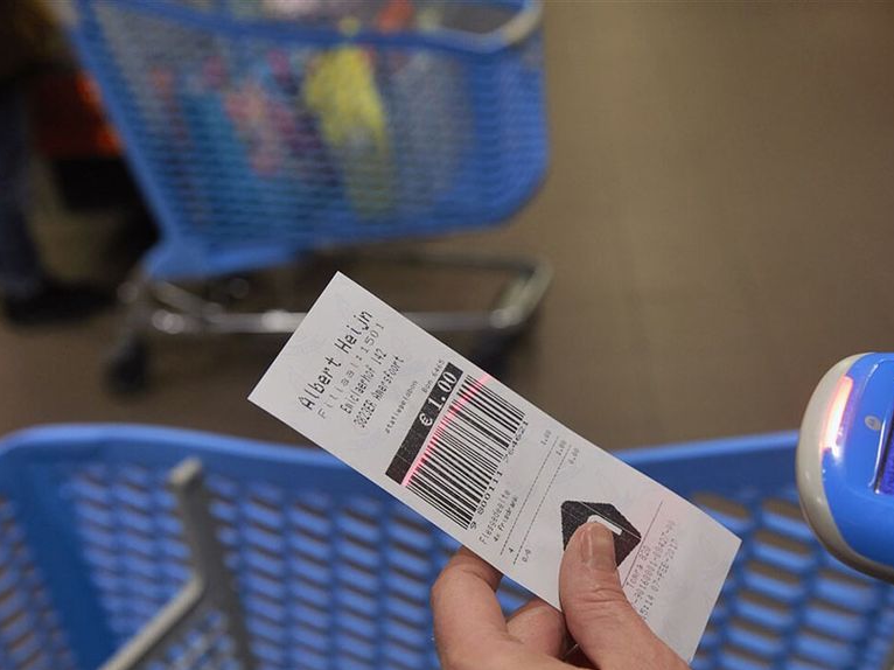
Query: Along its longest axis, how long is the white paper receipt @ [487, 460]?
Result: 7 inches
Query: Edge to edge, how wide is the white paper receipt @ [487, 460]?
Result: 2 inches
Query: the depth at the white paper receipt @ [487, 460]?
Result: 21 inches
